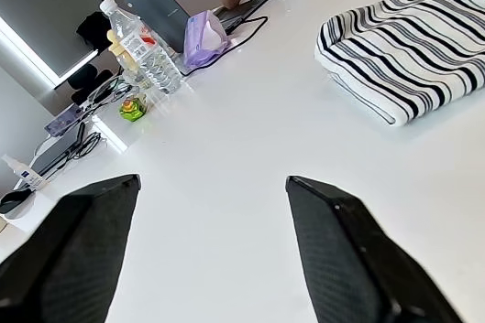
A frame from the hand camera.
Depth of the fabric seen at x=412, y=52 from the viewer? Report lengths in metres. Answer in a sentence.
In camera coordinates, the fabric seen at x=412, y=52 has a depth of 0.230 metres.
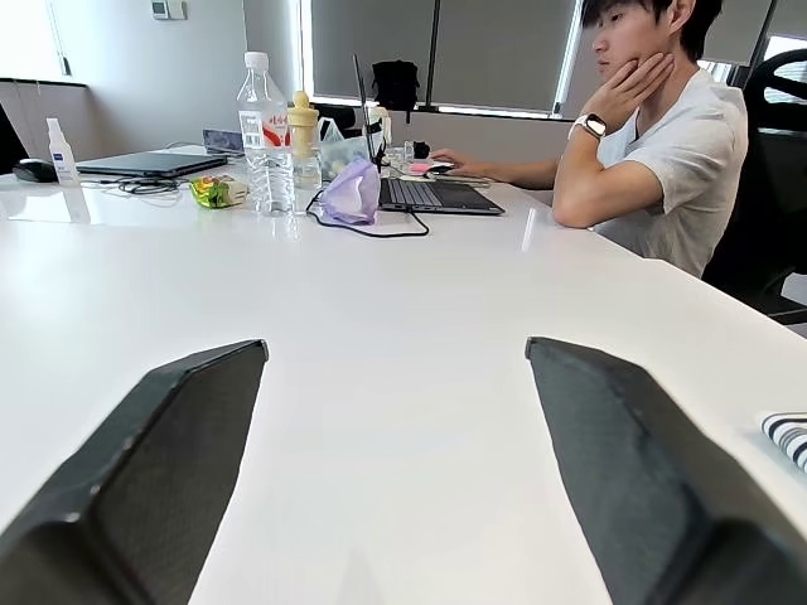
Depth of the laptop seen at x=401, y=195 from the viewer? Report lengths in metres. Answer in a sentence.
In camera coordinates, the laptop seen at x=401, y=195 has a depth of 0.784 metres.
